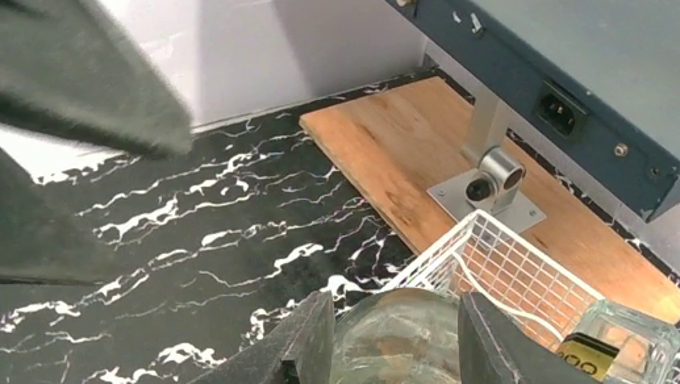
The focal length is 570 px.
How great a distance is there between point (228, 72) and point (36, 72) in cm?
61.7

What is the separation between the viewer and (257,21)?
689 mm

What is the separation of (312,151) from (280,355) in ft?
1.90

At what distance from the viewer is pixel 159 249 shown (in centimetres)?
54.9

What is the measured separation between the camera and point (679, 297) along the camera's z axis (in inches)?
22.04

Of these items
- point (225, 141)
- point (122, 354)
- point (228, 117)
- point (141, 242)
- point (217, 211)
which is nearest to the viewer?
point (122, 354)

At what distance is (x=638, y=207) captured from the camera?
273 mm

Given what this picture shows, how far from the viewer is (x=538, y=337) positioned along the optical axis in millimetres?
532

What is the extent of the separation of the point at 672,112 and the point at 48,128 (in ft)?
0.87

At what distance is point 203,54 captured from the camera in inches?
26.90

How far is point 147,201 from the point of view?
0.59 metres

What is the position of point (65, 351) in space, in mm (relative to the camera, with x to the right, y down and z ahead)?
(-217, 128, 469)

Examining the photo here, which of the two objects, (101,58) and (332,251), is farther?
(332,251)

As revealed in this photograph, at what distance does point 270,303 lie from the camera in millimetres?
520

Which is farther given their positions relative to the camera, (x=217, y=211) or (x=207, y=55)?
(x=207, y=55)

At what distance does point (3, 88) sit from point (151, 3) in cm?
54.7

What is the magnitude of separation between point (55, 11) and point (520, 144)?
66.6 centimetres

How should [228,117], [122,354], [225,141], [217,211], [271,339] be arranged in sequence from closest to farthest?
[271,339] < [122,354] < [217,211] < [225,141] < [228,117]

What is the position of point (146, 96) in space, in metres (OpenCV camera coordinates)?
(-0.041, -0.020, 0.130)

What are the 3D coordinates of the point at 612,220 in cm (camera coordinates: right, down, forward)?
(32.5, 3.3, 64.7)

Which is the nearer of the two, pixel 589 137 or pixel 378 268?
pixel 589 137

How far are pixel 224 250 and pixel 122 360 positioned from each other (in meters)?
0.14

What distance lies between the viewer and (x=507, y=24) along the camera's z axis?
1.005ft
